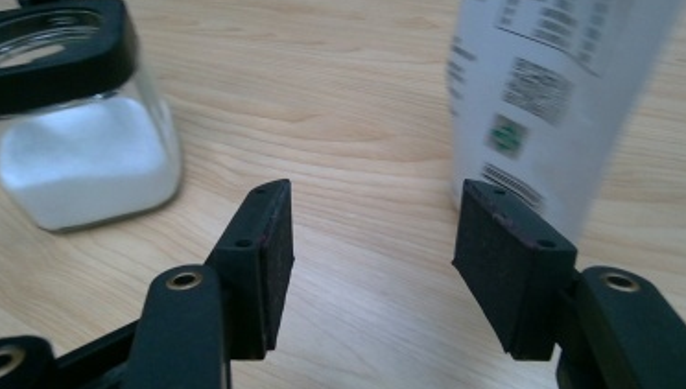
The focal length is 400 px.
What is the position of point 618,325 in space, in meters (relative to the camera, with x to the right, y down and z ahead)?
(0.041, 0.019, 0.058)

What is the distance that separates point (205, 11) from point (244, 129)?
217 millimetres

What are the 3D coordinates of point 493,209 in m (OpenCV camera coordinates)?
(0.034, 0.003, 0.090)

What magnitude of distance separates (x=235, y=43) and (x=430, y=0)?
0.621ft

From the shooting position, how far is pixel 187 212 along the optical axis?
19.7cm

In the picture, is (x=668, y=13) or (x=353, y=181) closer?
(x=668, y=13)

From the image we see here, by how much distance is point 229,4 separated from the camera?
1.322 feet

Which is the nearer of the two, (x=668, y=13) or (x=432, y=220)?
(x=668, y=13)

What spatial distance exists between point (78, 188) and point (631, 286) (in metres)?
0.197

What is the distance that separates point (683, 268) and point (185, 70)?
32.2 centimetres

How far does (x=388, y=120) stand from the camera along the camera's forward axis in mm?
245

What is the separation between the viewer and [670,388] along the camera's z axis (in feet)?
0.161

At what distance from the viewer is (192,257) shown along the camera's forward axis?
6.98 inches

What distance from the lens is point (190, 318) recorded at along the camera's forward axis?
0.199 ft

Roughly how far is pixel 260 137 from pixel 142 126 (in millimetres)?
76

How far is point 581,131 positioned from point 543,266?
0.058m

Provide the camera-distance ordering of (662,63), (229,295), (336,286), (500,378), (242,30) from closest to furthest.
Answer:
(229,295) → (500,378) → (336,286) → (662,63) → (242,30)

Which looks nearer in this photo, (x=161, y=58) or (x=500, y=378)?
(x=500, y=378)

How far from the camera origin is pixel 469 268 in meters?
0.099

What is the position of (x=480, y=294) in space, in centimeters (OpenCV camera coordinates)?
(3.2, 2.3, 9.3)

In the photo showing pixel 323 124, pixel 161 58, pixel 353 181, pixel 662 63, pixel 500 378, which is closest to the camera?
pixel 500 378

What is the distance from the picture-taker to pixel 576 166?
11.7 centimetres

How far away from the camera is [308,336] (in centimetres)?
14.8
